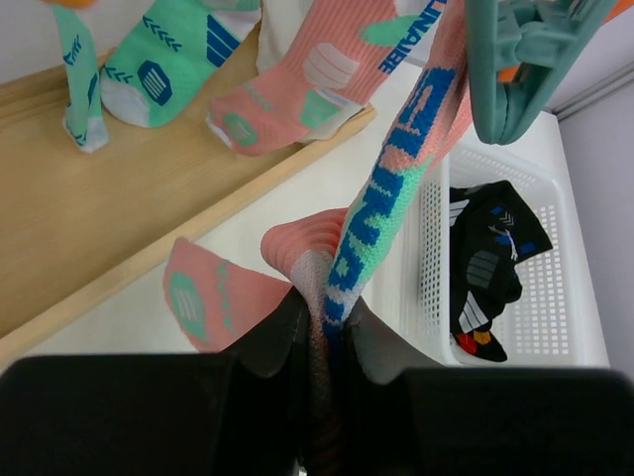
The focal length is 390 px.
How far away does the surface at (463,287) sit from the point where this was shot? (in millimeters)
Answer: 591 mm.
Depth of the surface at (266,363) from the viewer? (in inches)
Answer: 2.8 in.
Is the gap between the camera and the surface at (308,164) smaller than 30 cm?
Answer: No.
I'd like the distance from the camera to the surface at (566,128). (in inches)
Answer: 36.5 in.
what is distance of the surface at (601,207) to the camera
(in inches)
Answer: 32.9 in.
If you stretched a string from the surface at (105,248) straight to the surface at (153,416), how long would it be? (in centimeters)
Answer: 46.2 cm.
